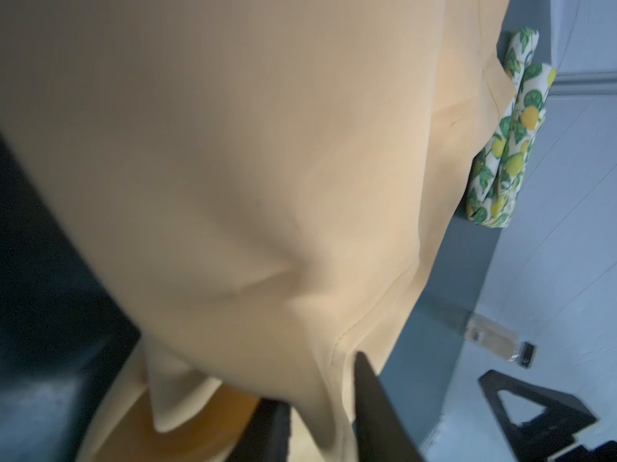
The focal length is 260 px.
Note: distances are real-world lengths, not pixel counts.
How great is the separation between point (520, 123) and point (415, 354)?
0.27 m

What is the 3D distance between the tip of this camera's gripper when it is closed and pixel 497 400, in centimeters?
18.2

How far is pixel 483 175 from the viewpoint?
263 mm

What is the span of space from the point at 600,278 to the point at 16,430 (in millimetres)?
701

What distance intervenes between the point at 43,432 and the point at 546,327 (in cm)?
68.3

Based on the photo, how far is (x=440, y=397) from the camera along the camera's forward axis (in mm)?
501

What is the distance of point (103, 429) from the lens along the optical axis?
0.09 metres

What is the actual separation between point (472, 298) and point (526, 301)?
0.14 meters

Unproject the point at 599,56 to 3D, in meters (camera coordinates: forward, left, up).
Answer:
(0.404, -0.495, 0.278)

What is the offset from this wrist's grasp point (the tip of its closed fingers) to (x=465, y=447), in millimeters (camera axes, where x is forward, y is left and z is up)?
(476, -347, -404)

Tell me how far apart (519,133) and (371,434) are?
0.31 metres

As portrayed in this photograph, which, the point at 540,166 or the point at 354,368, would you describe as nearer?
the point at 354,368

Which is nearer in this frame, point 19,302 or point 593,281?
point 19,302

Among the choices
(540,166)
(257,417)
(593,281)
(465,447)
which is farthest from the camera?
(465,447)

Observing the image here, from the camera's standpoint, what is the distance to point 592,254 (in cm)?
44.3

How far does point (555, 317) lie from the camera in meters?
0.47

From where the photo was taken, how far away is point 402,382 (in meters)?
0.31

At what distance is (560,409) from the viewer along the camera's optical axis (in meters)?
0.18

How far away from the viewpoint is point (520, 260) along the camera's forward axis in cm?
51.3

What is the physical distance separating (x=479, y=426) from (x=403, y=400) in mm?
382

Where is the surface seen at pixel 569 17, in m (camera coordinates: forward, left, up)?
(0.356, -0.391, 0.299)

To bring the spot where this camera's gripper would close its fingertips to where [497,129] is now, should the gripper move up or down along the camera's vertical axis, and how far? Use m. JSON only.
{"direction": "up", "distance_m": 0.145}

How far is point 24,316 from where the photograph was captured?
2.83 inches

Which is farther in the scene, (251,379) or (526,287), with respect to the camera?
(526,287)

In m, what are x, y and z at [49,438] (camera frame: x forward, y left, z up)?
(0.083, 0.077, -0.058)

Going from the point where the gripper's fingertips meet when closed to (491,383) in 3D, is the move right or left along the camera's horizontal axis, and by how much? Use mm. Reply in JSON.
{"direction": "right", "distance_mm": 134}

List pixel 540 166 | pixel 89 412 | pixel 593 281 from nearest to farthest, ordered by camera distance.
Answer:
pixel 89 412 < pixel 593 281 < pixel 540 166
